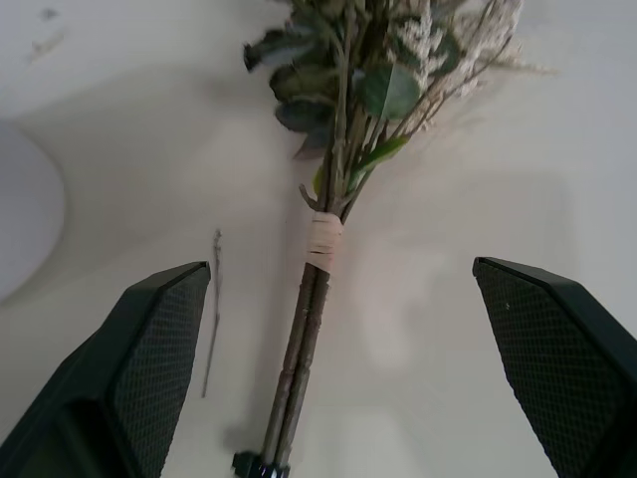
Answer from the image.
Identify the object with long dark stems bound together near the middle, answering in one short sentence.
It is a bouquet of flowers and foliage, possibly artificial.
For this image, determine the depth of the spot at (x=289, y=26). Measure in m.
0.169
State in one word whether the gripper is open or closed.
Open
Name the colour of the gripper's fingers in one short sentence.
The gripper's fingers are black.
